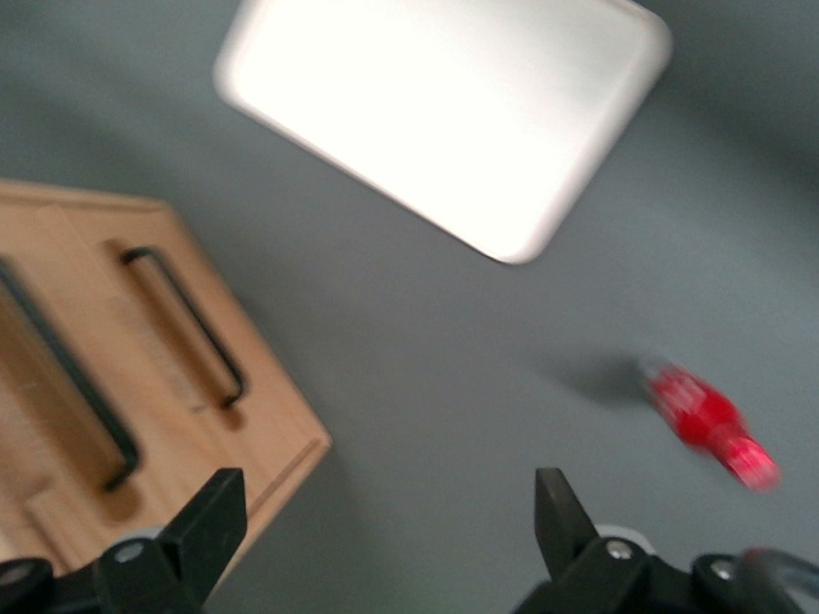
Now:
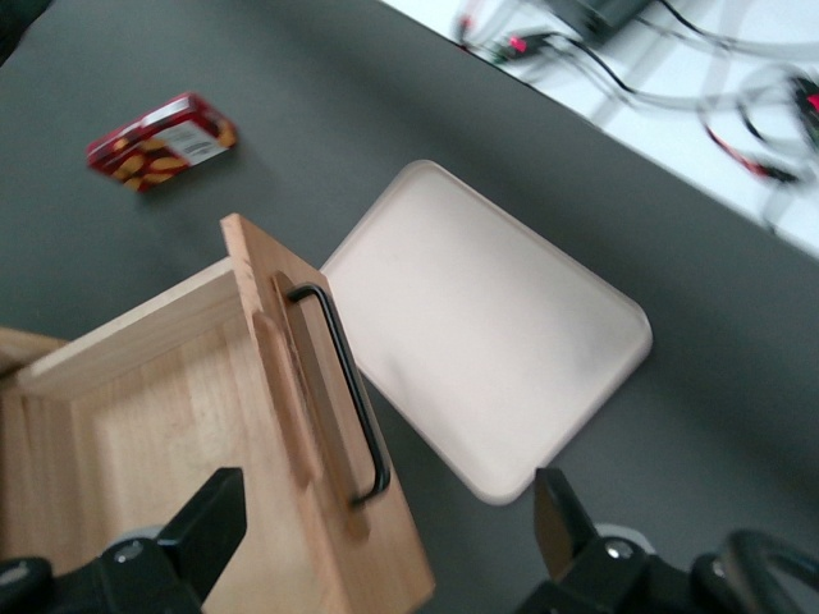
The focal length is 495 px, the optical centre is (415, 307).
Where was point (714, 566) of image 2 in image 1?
on the gripper
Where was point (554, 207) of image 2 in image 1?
out of view
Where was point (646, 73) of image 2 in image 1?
out of view
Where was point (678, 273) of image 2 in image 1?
out of view
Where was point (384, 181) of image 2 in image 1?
out of view
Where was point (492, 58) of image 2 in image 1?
out of view
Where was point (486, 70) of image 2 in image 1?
out of view
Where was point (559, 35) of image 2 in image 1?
out of view
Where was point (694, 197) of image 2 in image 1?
out of view
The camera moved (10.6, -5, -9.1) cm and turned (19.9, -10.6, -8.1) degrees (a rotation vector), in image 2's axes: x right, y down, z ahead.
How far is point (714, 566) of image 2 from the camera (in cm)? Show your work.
Match in image 1: it moves with the camera, so can't triangulate
Estimated depth ~ 9.1 cm
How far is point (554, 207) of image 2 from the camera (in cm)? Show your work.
Match in image 1: out of view, so can't triangulate
Estimated depth ~ 59.7 cm
